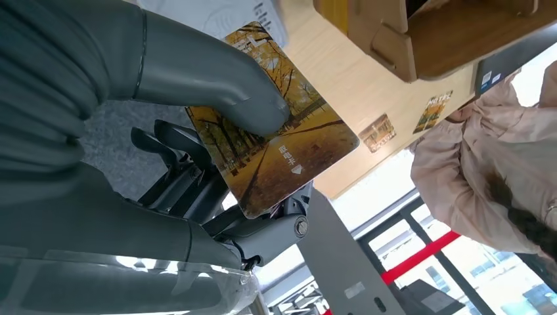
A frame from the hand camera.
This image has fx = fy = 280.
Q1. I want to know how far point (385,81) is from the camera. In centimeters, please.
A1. ~37.2 centimeters

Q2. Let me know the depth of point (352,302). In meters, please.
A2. ~0.875 meters

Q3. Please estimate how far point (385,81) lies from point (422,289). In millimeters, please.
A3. ~866 millimeters

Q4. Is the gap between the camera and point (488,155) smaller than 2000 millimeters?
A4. yep

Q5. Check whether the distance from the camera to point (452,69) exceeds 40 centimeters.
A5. nope

